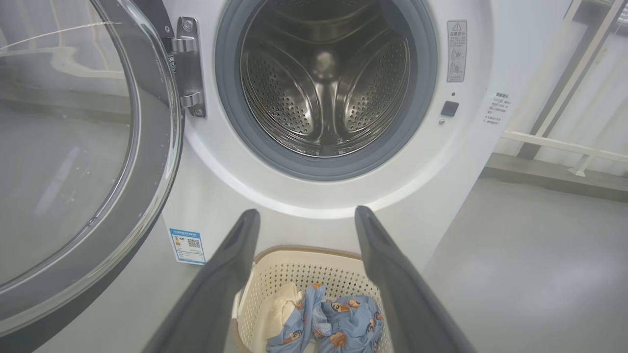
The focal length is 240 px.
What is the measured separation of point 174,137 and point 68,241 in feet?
0.482

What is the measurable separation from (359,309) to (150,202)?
0.395m

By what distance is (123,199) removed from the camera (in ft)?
0.834

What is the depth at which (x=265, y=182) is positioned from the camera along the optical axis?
0.469 metres

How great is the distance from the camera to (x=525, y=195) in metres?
1.202

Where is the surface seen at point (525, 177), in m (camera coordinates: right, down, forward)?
(1.141, -0.072, 1.279)

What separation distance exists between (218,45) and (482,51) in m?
0.376

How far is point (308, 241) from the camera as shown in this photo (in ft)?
1.730

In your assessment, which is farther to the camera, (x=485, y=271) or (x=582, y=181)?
(x=582, y=181)

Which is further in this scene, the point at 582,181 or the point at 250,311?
the point at 582,181

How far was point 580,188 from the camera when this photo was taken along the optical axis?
1.282m

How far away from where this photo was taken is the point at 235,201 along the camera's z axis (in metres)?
0.471

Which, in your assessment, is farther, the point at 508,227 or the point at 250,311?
the point at 508,227

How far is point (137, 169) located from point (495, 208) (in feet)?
4.192

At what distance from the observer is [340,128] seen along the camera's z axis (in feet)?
2.473

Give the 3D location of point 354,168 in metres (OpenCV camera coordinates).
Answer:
(0.074, -0.040, 0.447)

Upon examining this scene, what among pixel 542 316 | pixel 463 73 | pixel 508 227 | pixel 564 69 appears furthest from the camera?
pixel 564 69

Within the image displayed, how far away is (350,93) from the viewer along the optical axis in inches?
27.54

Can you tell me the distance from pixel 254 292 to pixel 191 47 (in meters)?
0.429

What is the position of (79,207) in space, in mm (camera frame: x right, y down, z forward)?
(-249, 18, 247)

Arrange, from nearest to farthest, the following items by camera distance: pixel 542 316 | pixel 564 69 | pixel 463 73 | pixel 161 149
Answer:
pixel 161 149 → pixel 463 73 → pixel 542 316 → pixel 564 69

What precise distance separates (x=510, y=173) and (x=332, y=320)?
132.7cm

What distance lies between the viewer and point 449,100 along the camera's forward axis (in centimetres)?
37.7
